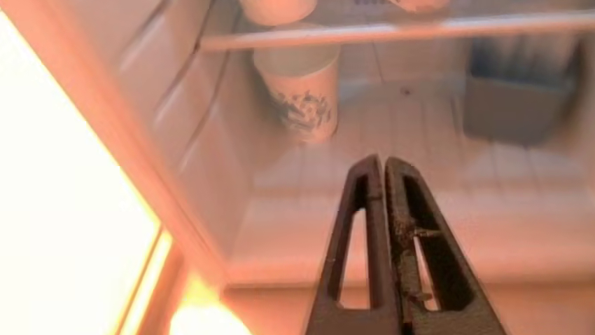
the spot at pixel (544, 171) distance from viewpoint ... 38.0 centimetres
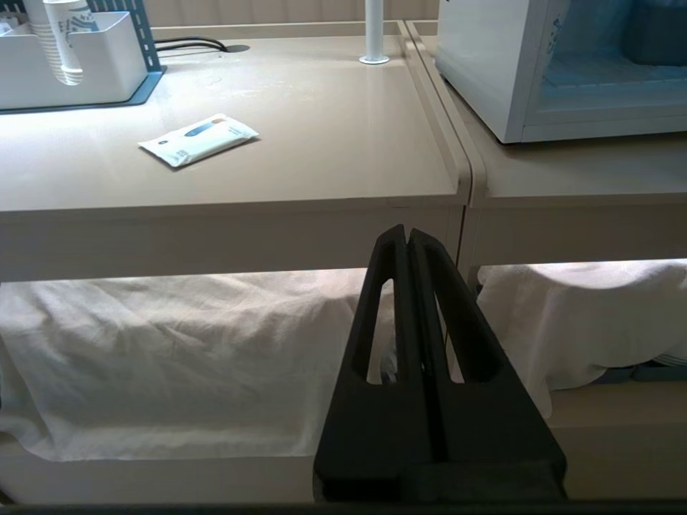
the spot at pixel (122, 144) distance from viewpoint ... 62.2 centimetres
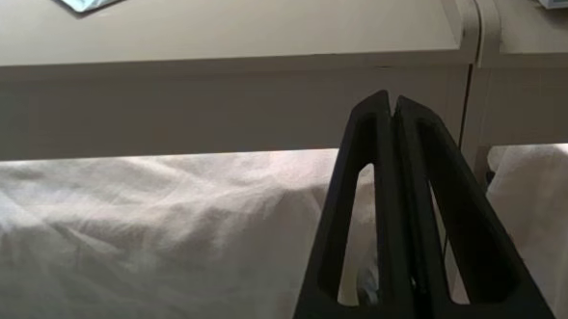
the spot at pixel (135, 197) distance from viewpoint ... 83.1 centimetres
